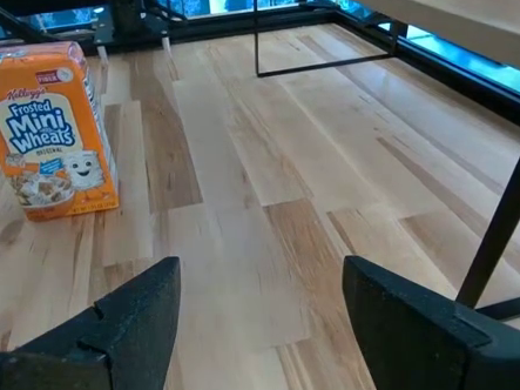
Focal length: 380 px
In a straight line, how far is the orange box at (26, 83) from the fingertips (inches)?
8.6 inches.
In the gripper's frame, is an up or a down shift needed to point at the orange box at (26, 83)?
Up.
